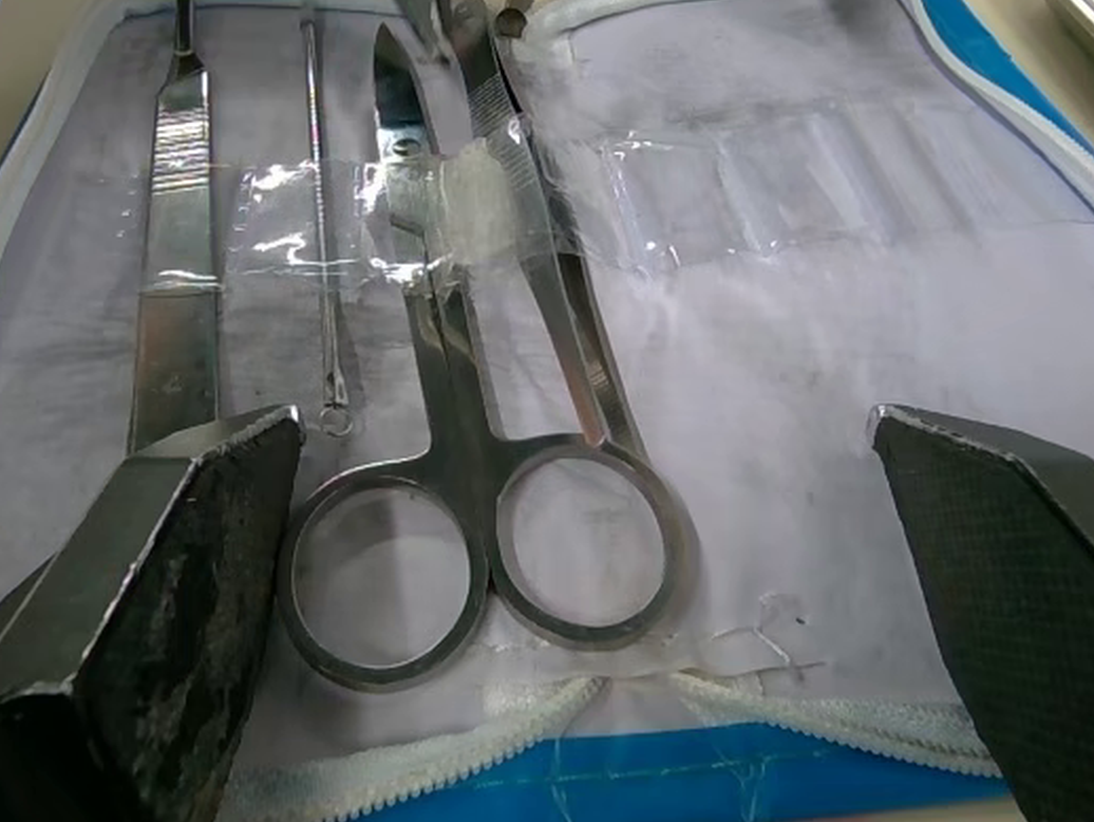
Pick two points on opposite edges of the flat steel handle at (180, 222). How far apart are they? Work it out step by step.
True span ≈ 1.0 cm
Edges: (146, 220), (214, 225)
Span in pixels = √((214 - 146)² + (225 - 220)²) = 68 px
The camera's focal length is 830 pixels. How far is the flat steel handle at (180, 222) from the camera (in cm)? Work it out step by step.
Distance = focal length · true span / span in pixels = 830 · 1.0 / 68 = 12.2 cm
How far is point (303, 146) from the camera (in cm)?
13.6
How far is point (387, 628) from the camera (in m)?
0.09
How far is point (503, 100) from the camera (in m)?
0.14
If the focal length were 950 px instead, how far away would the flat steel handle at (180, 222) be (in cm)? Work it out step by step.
Distance = focal length · true span / span in pixels = 950 · 1.0 / 68 = 14.0 cm
